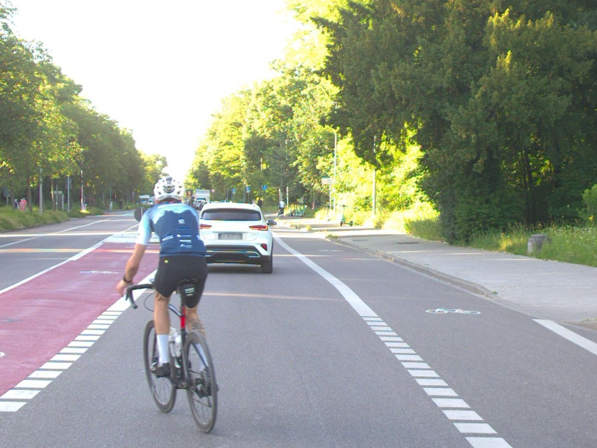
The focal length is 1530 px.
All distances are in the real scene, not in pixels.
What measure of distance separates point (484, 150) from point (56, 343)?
29483 mm

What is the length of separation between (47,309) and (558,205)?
34844 mm

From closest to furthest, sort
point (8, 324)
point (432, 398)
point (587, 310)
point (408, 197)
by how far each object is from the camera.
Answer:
point (432, 398), point (8, 324), point (587, 310), point (408, 197)

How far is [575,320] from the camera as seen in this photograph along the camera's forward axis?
2128 centimetres

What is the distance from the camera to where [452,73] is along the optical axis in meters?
44.4

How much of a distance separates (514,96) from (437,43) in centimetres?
294

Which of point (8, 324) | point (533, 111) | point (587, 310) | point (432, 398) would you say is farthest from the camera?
point (533, 111)

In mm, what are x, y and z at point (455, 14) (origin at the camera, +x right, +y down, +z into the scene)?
(4834, -6376, 46921)

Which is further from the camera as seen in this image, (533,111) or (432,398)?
(533,111)

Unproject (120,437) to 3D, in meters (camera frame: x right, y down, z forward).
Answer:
(-1.16, 1.38, 9.92)

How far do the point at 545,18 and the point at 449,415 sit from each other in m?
37.3

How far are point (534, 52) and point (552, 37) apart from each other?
0.69 meters

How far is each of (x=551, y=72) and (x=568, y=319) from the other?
25344 mm

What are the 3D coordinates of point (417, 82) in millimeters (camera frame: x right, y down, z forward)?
(3445, -4082, 44287)

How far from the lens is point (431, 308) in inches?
895

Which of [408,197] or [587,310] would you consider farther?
[408,197]

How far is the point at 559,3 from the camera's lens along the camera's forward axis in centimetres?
4720

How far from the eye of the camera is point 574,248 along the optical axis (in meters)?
37.6

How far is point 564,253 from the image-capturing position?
37921 mm

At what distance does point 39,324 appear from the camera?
18.2 m

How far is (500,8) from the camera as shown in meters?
46.1

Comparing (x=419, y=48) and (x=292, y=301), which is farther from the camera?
(x=419, y=48)

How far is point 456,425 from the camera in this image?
10891 millimetres
